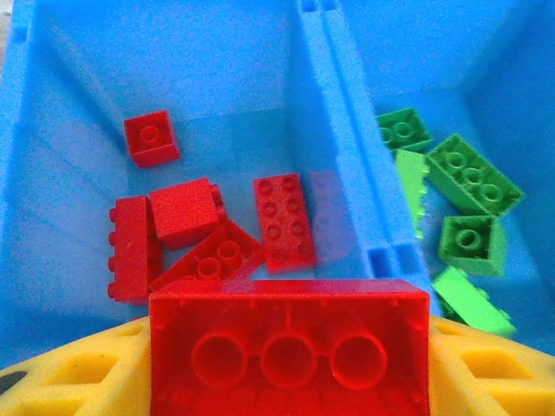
Q: What's the distance from my viewpoint to the point at (323, 28)?
A: 6.6 inches.
Q: Tell me how far into the scene the red brick at (289, 347) sits, measured from the camera.
A: 3.0 inches.
Q: How far does the camera sit from the point at (356, 34)?
A: 8.7 inches.
Q: For this image, is the point at (378, 187) less than 7 inches away from the camera?
A: Yes.
Q: Give me the depth of the point at (401, 102).
A: 10.9 inches.
Q: Give me the range from the camera to the point at (55, 107).
A: 6.9 inches.
